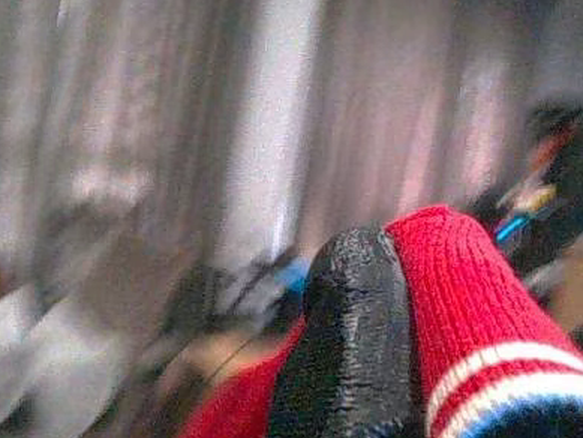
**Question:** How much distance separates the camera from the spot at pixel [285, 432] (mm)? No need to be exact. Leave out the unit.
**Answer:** 61

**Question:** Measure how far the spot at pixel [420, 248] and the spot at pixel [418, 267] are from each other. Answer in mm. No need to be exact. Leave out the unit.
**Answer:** 5

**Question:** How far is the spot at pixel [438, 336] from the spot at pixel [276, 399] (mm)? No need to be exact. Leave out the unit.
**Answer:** 19

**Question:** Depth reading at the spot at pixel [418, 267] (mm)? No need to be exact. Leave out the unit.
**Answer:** 79

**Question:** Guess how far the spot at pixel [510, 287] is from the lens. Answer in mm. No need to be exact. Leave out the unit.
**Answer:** 72

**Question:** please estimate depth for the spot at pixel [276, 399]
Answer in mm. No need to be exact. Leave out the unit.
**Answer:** 65

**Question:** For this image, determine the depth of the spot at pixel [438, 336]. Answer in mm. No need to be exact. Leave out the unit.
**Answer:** 67

